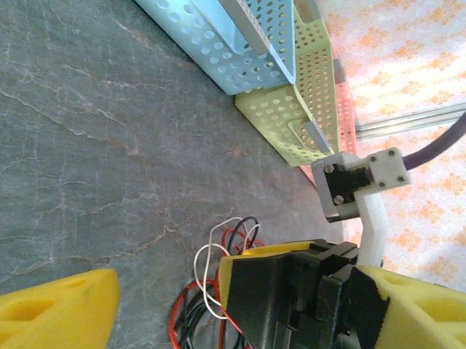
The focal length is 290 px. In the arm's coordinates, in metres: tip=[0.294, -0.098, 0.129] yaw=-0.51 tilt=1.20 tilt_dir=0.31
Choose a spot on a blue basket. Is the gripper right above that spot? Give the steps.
Blue basket: at (201, 27)
Where the gripper would land: (43, 275)
Gap right in the image ≈ 0.073 m
Gap up in the image ≈ 0.205 m
Image right, in the arm's axes = (cos(yaw), sin(yaw)) = (cos(-0.51), sin(-0.51)) = (0.873, -0.488)
Image up, in the arm's axes = (-sin(yaw), cos(yaw)) = (0.488, 0.873)
Move = gap right × image right + gap up × image up = 0.073 × (0.873, -0.488) + 0.205 × (0.488, 0.873) = (0.164, 0.143) m
Target = tip + move = (0.294, -0.098) + (0.164, 0.143) = (0.458, 0.045) m
Length of the move = √(0.164² + 0.143²) = 0.218 m
Lined up (within 0.02 m)? 0.218 ≥ 0.02, so no
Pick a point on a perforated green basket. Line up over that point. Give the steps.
Perforated green basket: at (279, 110)
Where the gripper would land: (43, 275)
Gap right in the image ≈ 0.215 m
Gap up in the image ≈ 0.185 m
Image right, in the arm's axes = (cos(yaw), sin(yaw)) = (cos(-0.51), sin(-0.51)) = (0.873, -0.488)
Image up, in the arm's axes = (-sin(yaw), cos(yaw)) = (0.488, 0.873)
Move = gap right × image right + gap up × image up = 0.215 × (0.873, -0.488) + 0.185 × (0.488, 0.873) = (0.278, 0.057) m
Target = tip + move = (0.294, -0.098) + (0.278, 0.057) = (0.572, -0.041) m
Length of the move = √(0.278² + 0.057²) = 0.284 m
Already lined up (within 0.02 m)? 0.284 ≥ 0.02, so no
